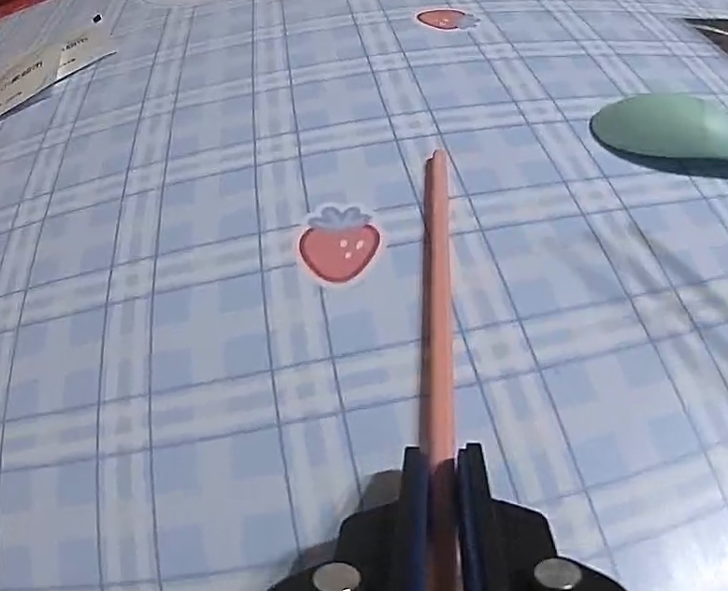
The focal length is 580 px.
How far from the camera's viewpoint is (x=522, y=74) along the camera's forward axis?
229 mm

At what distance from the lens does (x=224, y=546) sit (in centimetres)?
12.1

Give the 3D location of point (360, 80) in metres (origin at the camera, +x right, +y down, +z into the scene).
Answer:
(-0.003, -0.090, 0.231)

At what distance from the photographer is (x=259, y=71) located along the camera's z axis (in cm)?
24.4

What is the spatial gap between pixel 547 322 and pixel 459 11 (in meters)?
0.20

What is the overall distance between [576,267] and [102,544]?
0.496ft

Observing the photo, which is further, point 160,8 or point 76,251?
point 160,8

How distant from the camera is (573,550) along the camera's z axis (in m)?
0.11

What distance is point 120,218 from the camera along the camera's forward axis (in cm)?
19.2

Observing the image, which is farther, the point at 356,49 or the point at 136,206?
the point at 356,49

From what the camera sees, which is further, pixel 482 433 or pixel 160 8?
pixel 160 8

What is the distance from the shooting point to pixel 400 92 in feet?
0.73

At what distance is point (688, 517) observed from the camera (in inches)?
4.49

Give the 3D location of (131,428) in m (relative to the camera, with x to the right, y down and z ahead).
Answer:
(-0.063, 0.034, 0.142)

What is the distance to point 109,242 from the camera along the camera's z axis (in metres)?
0.18

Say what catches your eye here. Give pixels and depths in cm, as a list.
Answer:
- pink chopstick (439,307): 15.5 cm
- paper card (45,72): 26.6 cm

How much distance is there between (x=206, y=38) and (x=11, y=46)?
174 millimetres

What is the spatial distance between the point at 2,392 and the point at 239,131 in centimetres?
12.9
